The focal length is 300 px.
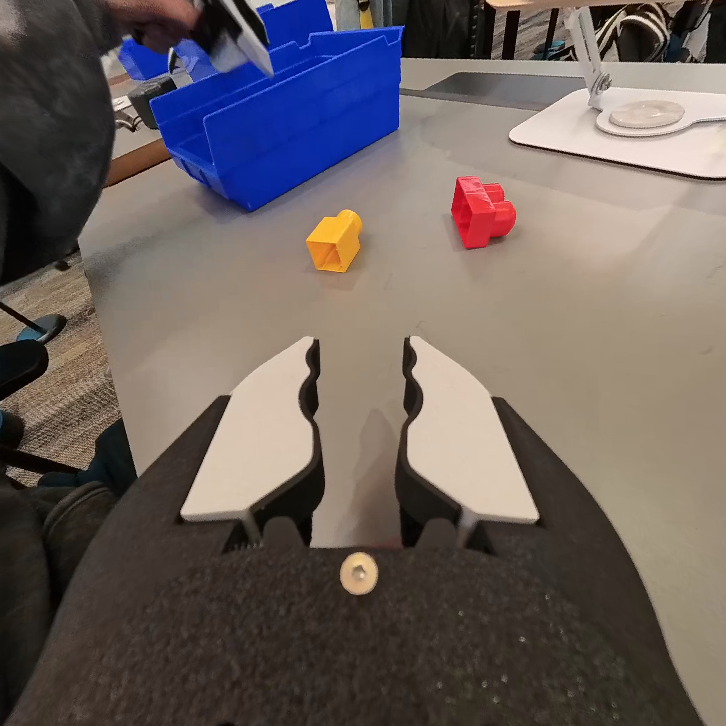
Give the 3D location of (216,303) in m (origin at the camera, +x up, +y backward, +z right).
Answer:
(0.058, -0.293, -0.141)

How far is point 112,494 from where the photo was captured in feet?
0.953

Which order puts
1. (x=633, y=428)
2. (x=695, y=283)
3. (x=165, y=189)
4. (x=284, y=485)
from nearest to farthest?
(x=284, y=485) → (x=633, y=428) → (x=695, y=283) → (x=165, y=189)

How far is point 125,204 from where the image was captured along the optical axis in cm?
49.6

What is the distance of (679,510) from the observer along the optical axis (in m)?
0.135

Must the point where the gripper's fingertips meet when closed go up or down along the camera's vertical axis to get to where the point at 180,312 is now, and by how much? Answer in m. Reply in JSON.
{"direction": "up", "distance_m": 0.039}

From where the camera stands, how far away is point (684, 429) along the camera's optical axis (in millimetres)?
153

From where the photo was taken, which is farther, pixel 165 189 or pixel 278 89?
pixel 165 189

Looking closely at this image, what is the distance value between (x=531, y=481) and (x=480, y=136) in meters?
0.465

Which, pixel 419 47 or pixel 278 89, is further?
pixel 419 47

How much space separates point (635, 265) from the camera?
22.0 centimetres

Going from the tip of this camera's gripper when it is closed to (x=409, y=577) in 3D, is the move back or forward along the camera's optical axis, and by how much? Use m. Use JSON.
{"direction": "back", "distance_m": 0.095}

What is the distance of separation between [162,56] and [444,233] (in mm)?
1650

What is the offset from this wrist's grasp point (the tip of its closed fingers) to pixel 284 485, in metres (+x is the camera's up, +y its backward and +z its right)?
(-0.036, 0.077, -0.017)

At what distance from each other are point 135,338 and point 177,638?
0.311 m

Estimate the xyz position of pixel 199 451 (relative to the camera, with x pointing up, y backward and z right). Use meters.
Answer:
(-0.022, -0.074, -0.040)

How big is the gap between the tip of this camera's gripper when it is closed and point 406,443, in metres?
0.073

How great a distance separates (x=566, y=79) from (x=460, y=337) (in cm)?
51.1

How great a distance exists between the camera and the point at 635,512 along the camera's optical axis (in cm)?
13.7

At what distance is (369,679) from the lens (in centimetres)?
3.9

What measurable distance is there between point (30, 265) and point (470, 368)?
1.568 feet

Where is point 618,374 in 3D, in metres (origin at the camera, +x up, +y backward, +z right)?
(-0.007, -0.176, 0.148)

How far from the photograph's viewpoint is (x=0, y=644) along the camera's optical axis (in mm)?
192

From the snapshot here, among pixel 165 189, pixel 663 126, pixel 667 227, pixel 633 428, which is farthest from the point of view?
pixel 165 189

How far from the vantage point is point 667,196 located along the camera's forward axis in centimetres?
25.6

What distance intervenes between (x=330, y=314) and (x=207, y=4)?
1.219 feet

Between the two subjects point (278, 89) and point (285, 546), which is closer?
point (285, 546)
